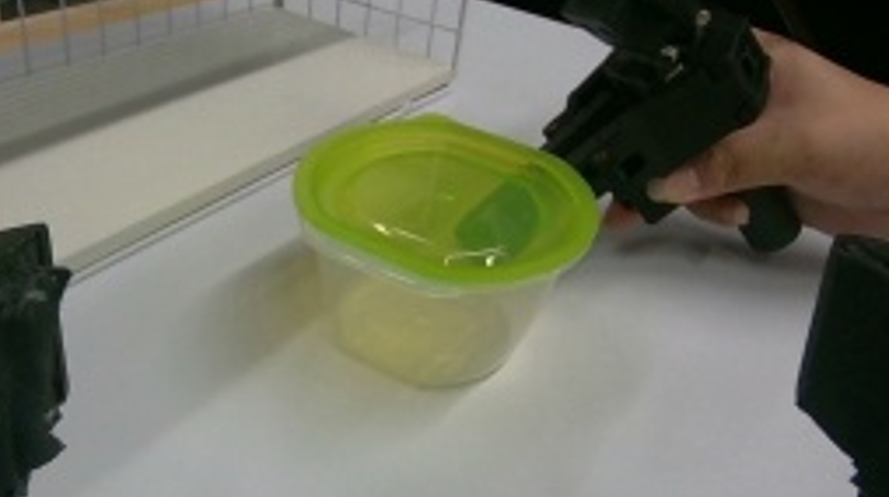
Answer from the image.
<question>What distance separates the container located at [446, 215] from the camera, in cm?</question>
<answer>30.2 centimetres</answer>
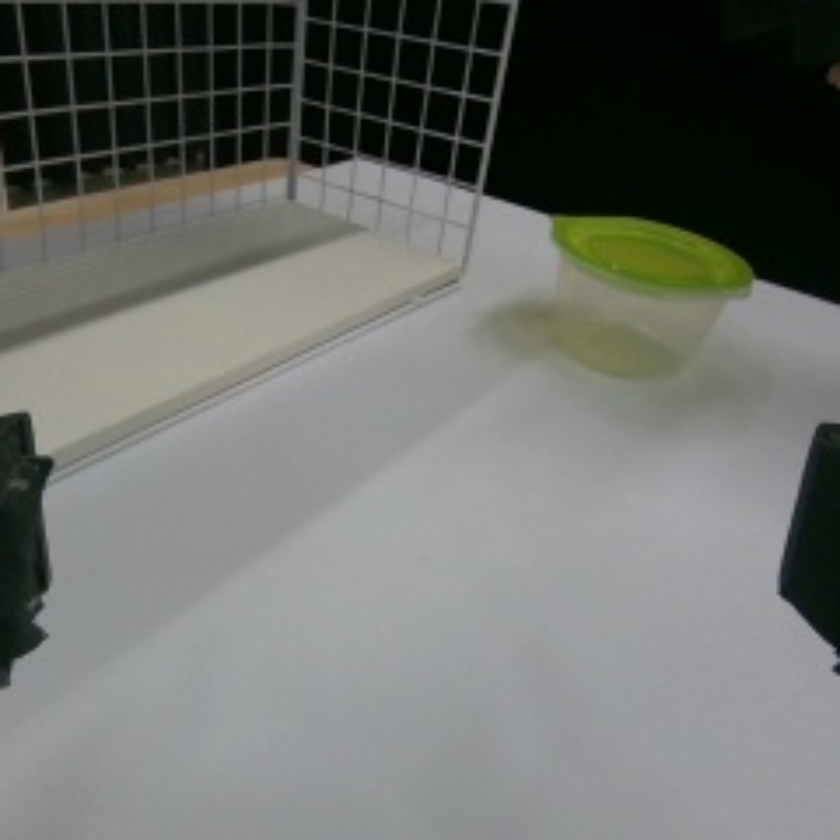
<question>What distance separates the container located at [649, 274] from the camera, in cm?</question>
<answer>37.6 centimetres</answer>
